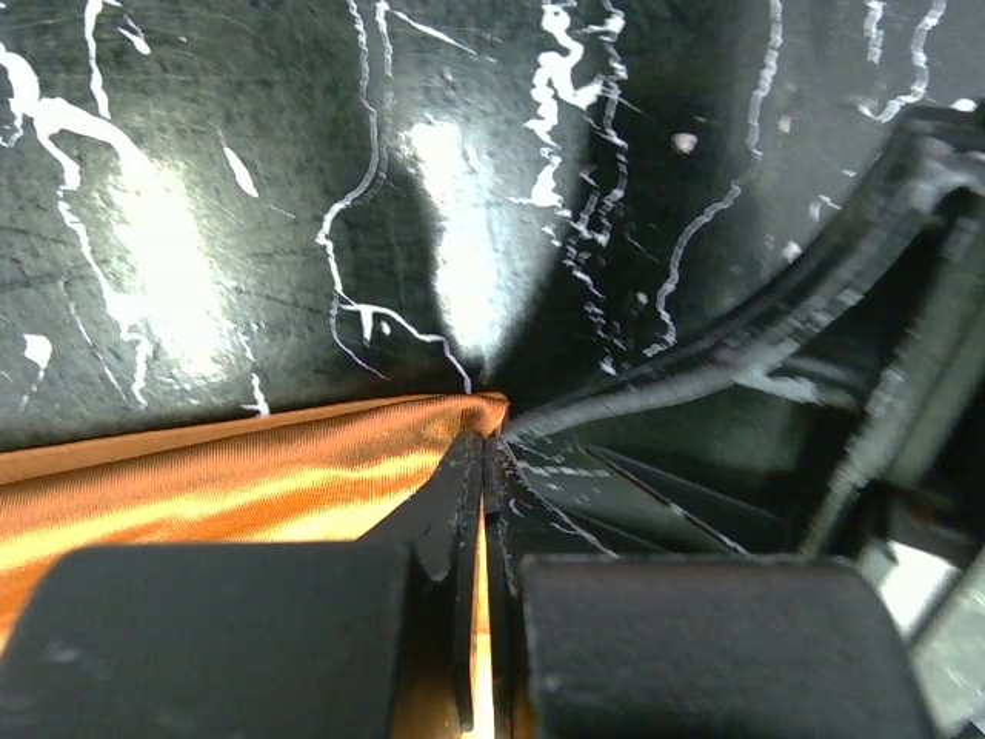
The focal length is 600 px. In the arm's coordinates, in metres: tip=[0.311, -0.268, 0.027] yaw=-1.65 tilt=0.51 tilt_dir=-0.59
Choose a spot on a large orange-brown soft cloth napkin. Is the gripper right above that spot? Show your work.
Large orange-brown soft cloth napkin: at (305, 476)
Where the gripper would land: (487, 452)
Offset right in the picture ≈ -0.045 m
Offset up in the picture ≈ -0.006 m
Picture right, in the arm's axes = (cos(yaw), sin(yaw)) = (cos(-1.65), sin(-1.65)) = (-0.079, -0.997)
Picture up, in the arm's axes = (-sin(yaw), cos(yaw)) = (0.997, -0.079)
Move = offset right * picture right + offset up * picture up = -0.045 * (-0.079, -0.997) + (-0.006) * (0.997, -0.079) = (-0.002, 0.045) m
Goal = tip + move = (0.311, -0.268) + (-0.002, 0.045) = (0.309, -0.223) m
Distance to move = sqrt((-0.002)^2 + 0.045^2) = 0.045 m
Lined up (within 0.02 m)? 0.045 >= 0.02, so no
